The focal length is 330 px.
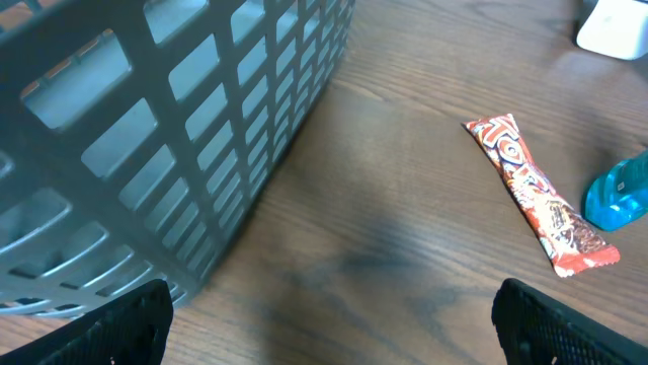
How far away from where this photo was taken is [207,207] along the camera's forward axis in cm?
19.4

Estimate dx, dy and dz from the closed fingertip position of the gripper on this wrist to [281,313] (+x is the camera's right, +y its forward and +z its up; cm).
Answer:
(-3.3, 15.3, -6.5)

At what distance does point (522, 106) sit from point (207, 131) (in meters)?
0.370

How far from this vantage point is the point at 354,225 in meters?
0.290

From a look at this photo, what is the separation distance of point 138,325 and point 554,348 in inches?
3.77

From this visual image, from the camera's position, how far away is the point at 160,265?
0.171 meters

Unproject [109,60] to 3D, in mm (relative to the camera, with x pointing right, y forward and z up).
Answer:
(-224, 336, 126)

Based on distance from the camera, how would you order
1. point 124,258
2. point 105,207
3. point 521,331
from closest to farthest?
point 521,331
point 105,207
point 124,258

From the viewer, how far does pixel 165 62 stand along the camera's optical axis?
11.0 cm

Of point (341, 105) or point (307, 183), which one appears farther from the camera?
point (341, 105)

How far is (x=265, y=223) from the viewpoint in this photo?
286mm

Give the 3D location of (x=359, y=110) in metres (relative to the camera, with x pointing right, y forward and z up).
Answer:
(0.036, 0.363, 0.080)

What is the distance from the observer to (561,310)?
0.235 ft

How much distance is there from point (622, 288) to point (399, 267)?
0.617 feet

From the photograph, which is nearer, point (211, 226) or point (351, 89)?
point (211, 226)

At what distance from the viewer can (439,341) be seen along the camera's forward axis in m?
0.244

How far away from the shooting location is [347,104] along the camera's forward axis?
1.204ft

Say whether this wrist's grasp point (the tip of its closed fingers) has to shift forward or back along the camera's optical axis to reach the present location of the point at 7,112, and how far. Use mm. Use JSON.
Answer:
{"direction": "back", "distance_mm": 23}

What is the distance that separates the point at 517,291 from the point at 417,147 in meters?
0.270

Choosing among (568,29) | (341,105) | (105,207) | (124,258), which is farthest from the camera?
(568,29)

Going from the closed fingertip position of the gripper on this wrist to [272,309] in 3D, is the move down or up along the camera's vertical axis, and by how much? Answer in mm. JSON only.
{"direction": "down", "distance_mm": 62}

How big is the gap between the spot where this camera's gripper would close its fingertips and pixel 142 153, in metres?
0.083

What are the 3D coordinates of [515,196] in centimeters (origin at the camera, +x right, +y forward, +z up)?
(17.6, 30.4, -1.2)

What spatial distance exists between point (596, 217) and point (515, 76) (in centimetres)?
20.2

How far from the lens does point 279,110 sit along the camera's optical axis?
24.5cm

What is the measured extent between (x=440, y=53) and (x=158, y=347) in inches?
17.44

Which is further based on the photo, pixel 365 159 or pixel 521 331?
pixel 365 159
